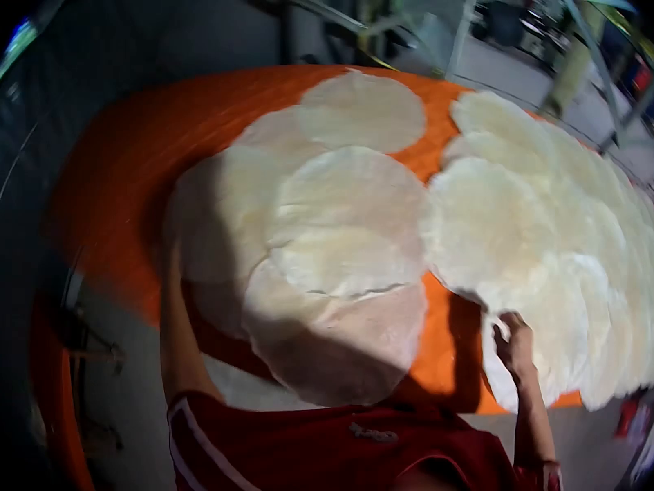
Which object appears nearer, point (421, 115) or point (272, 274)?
point (272, 274)

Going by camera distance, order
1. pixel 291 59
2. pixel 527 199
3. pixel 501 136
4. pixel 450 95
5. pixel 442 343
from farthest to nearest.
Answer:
1. pixel 291 59
2. pixel 450 95
3. pixel 501 136
4. pixel 527 199
5. pixel 442 343

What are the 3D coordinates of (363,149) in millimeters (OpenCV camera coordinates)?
(90, -239, 591)

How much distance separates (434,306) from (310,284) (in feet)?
0.837

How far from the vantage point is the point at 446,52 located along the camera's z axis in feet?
1.920

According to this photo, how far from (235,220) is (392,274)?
1.210ft

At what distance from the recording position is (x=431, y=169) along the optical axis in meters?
0.556

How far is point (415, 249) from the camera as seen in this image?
507 mm

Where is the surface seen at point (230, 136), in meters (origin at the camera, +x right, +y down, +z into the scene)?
(-0.283, -0.316, 0.646)

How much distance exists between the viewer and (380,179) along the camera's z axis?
22.10 inches

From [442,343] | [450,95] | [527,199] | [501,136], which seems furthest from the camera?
[450,95]

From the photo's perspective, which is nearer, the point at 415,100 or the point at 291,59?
the point at 415,100

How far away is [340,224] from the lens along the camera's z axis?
0.537 metres

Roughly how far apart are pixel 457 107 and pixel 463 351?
2.241 ft

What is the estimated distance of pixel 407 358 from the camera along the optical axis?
440 millimetres

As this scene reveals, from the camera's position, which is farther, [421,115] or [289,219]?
[421,115]

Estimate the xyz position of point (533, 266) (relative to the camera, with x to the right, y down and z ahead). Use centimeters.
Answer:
(50.1, 5.1, 45.5)

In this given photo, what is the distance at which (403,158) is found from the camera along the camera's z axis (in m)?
0.574

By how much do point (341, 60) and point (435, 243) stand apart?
79.6 cm

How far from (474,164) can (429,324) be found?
0.428 m

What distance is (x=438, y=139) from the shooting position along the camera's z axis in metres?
0.593

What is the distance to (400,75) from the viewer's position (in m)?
0.694

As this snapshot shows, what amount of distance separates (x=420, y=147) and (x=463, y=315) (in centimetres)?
42.3
